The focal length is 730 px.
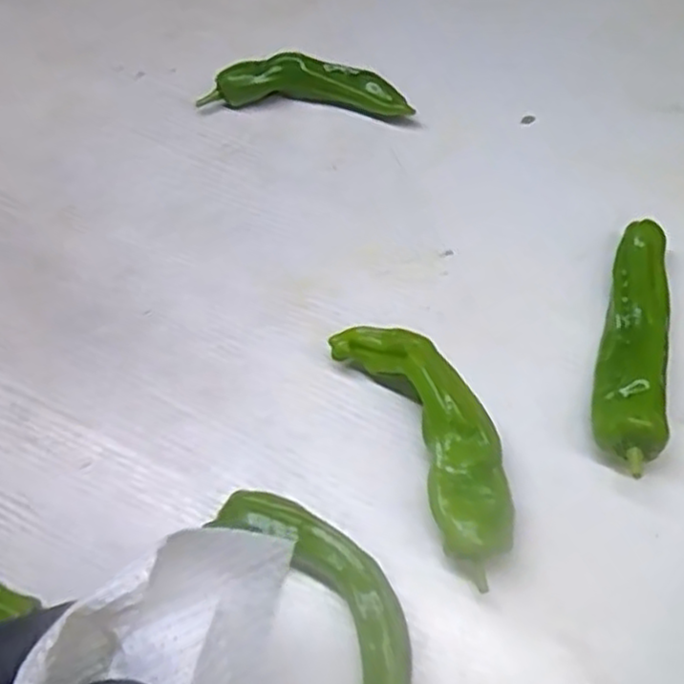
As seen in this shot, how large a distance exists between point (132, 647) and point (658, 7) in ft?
2.00

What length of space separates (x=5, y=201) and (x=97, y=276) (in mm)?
123

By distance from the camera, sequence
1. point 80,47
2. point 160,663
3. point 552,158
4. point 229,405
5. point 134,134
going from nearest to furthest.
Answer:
point 160,663 < point 229,405 < point 552,158 < point 134,134 < point 80,47

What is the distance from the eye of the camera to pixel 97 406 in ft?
1.56

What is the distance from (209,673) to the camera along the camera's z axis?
0.990ft

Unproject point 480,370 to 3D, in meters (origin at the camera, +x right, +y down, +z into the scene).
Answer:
(0.088, 0.017, 0.465)

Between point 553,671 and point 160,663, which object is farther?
point 553,671

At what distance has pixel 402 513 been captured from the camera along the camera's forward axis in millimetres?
421

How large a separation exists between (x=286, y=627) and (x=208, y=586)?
0.10m

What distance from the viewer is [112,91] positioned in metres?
0.63

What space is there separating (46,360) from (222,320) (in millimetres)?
118

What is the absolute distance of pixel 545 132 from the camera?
0.54m

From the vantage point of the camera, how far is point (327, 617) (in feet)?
1.31

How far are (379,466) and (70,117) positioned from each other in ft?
1.37

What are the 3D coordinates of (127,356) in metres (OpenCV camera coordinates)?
(-0.140, 0.008, 0.492)

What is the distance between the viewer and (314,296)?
0.50 meters

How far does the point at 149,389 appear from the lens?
478 mm

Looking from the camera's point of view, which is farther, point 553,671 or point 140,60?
point 140,60

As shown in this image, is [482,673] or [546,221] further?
[546,221]

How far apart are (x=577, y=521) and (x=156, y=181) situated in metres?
0.39

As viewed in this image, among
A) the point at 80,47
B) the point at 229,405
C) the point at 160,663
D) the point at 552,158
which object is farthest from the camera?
the point at 80,47

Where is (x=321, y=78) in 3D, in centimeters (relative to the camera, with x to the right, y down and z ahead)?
(-1.7, -21.2, 56.7)

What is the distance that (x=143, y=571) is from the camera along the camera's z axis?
0.926ft
